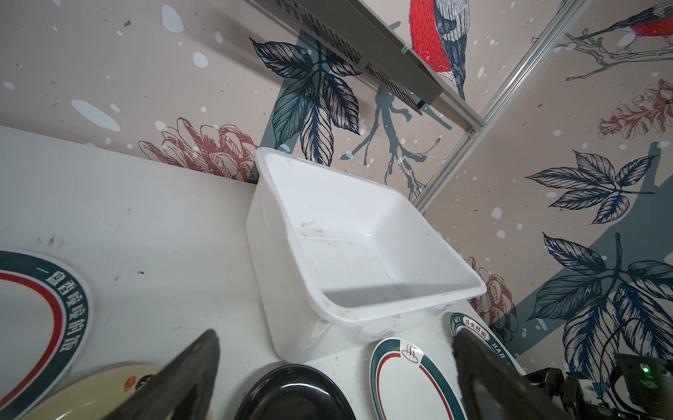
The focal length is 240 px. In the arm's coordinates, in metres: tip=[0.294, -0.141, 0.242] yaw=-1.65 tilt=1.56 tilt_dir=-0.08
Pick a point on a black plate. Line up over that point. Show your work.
Black plate: at (294, 394)
Where the gripper would land: below the image
Gap right in the image ≈ 0.070 m
Gap up in the image ≈ 0.093 m
Image right, in the arm's axes = (cos(yaw), sin(yaw)) = (cos(-1.65), sin(-1.65)) = (-0.079, -0.997)
Image up, in the arm's axes = (-sin(yaw), cos(yaw)) = (0.997, -0.079)
Move = gap right · image right + gap up · image up = 0.070 · (-0.079, -0.997) + 0.093 · (0.997, -0.079) = (0.087, -0.077) m
New position = tip + move = (0.294, -0.141) + (0.087, -0.077) = (0.381, -0.218) m
Distance to move = √(0.087² + (-0.077)²) = 0.116 m
Lined up already (within 0.02 m)? 0.116 ≥ 0.02, so no
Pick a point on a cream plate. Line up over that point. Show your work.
Cream plate: at (109, 385)
Where the gripper would land: below the image
Gap right in the image ≈ -0.105 m
Gap up in the image ≈ 0.061 m
Image right, in the arm's axes = (cos(yaw), sin(yaw)) = (cos(-1.65), sin(-1.65)) = (-0.079, -0.997)
Image up, in the arm's axes = (-sin(yaw), cos(yaw)) = (0.997, -0.079)
Move = gap right · image right + gap up · image up = -0.105 · (-0.079, -0.997) + 0.061 · (0.997, -0.079) = (0.069, 0.100) m
New position = tip + move = (0.294, -0.141) + (0.069, 0.100) = (0.363, -0.041) m
Distance to move = √(0.069² + 0.100²) = 0.121 m
Lined up already (within 0.02 m)? 0.121 ≥ 0.02, so no
